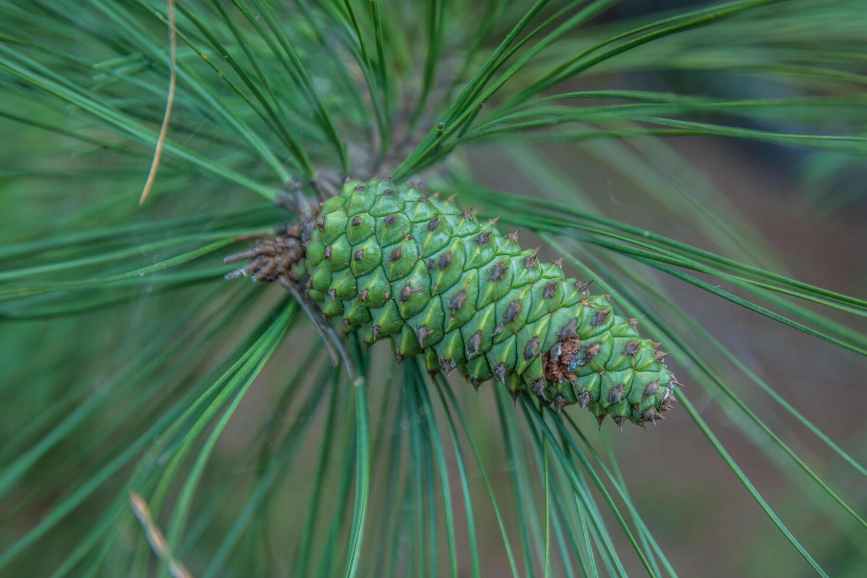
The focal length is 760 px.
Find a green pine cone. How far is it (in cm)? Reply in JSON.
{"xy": [478, 304], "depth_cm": 17.0}
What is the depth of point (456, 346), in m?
0.17
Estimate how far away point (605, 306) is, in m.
0.17
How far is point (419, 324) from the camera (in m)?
0.17
